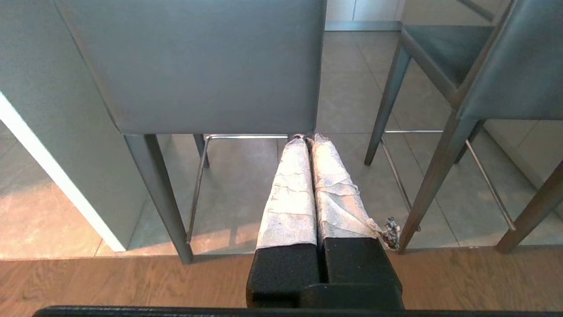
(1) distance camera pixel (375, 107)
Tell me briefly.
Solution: Close to 60.0 in.
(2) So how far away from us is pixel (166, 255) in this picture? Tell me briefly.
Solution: Around 36.6 in.
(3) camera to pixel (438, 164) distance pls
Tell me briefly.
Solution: Looks like 26.6 in.
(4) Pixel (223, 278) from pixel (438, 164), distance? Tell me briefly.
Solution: ~27.3 in
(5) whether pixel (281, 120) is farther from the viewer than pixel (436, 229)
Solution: nope
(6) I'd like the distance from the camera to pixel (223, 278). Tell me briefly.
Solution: Depth: 34.6 in.
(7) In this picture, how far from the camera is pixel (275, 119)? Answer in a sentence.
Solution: Its depth is about 19.8 in.
